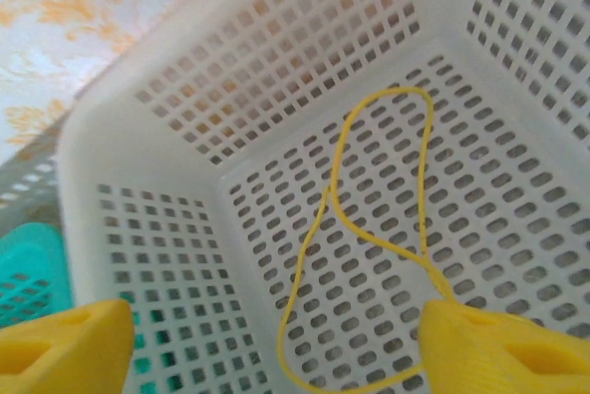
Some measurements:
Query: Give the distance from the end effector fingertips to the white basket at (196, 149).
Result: 7.1 in from the fingertips.
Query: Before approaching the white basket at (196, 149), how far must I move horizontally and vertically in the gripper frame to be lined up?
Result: Move the gripper 2.1 in left and 1.1 in down.
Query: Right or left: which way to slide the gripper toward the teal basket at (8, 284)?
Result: The answer is left.
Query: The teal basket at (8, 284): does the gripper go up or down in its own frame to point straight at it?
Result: In gripper coordinates, pointing straight at the teal basket at (8, 284) requires the gripper to move down.
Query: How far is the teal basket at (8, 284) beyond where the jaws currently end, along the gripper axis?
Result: Looks like 4.0 in.
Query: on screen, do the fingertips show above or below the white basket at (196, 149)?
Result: The fingertips appear below the white basket at (196, 149) in the camera image.
